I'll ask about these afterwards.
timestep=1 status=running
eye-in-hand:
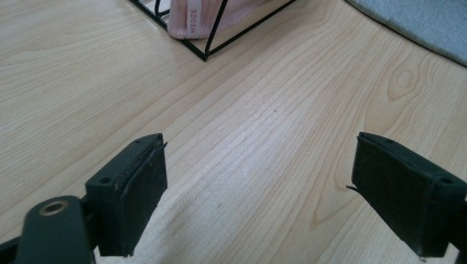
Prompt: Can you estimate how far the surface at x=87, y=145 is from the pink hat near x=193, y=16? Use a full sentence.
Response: A straight line from the pink hat near x=193, y=16 to the surface at x=87, y=145 would be 11.7 cm long.

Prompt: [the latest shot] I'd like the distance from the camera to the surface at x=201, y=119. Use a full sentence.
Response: The distance from the camera to the surface at x=201, y=119 is 16.9 cm.

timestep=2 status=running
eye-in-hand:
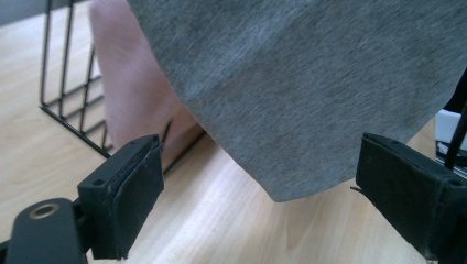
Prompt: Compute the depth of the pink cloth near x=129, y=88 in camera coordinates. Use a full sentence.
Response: Along the camera's viewing axis, the pink cloth near x=129, y=88 is 15.4 cm out.

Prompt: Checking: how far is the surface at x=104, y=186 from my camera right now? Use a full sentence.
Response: The distance from the camera to the surface at x=104, y=186 is 6.1 cm.

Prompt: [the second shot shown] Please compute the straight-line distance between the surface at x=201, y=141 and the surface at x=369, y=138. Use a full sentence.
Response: The 3D distance between the surface at x=201, y=141 and the surface at x=369, y=138 comes to 20.0 cm.

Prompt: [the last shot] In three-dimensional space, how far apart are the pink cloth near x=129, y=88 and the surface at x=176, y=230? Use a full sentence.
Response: The actual distance between the pink cloth near x=129, y=88 and the surface at x=176, y=230 is close to 12.7 cm.

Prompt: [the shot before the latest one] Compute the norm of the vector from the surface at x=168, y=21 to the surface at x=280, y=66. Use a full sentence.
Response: The direct distance between the surface at x=168, y=21 and the surface at x=280, y=66 works out to 10.7 cm.

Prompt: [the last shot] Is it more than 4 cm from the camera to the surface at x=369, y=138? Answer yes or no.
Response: yes

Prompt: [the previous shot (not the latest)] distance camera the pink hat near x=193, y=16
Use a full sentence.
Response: The camera sees the pink hat near x=193, y=16 at a depth of 17.9 cm.

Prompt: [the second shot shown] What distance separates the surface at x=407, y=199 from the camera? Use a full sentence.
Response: The surface at x=407, y=199 has a depth from the camera of 7.2 cm.

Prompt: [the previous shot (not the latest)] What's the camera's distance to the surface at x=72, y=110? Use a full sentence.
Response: Seen from the camera, the surface at x=72, y=110 lies at a depth of 16.1 cm.

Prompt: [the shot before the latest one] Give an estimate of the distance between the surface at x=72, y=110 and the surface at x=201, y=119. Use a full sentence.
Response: A straight line from the surface at x=72, y=110 to the surface at x=201, y=119 would be 8.8 cm long.

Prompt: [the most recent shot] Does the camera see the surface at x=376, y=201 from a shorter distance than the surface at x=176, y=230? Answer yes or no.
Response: yes

